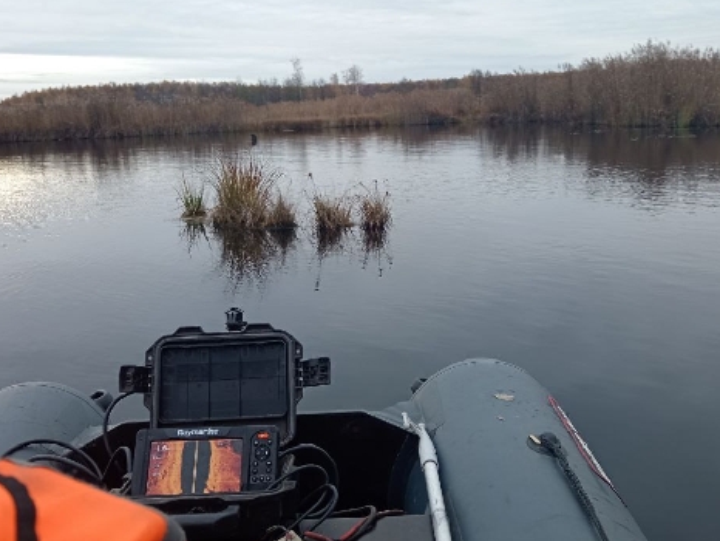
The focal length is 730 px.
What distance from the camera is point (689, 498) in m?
4.88

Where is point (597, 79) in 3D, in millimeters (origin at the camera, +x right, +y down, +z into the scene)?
(10035, -8075, 30537)

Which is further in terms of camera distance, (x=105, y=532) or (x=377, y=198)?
(x=377, y=198)

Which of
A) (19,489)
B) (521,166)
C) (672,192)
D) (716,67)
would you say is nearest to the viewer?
(19,489)

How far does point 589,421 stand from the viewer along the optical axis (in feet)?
19.2

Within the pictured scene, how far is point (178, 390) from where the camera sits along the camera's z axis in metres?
3.03

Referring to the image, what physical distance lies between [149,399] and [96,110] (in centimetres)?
3530

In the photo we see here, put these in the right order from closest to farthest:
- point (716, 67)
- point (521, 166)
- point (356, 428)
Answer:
1. point (356, 428)
2. point (521, 166)
3. point (716, 67)

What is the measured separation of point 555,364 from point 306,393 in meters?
2.31

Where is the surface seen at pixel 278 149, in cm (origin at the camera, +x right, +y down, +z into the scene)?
(-307, -462, 2779)

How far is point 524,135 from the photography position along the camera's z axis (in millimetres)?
29310

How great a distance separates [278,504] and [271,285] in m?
7.20

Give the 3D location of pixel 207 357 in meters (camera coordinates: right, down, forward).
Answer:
(-0.62, 0.35, 3.03)

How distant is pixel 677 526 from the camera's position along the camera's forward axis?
182 inches

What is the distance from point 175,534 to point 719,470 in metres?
5.17

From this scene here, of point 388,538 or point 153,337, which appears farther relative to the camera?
point 153,337

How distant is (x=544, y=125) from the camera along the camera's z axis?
109ft

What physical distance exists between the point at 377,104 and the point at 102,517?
41.7 metres

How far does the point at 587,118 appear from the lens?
3132cm

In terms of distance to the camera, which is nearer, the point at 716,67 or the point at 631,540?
the point at 631,540

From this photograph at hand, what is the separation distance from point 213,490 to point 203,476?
72 mm

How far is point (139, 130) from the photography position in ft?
118

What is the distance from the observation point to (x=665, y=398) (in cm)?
613
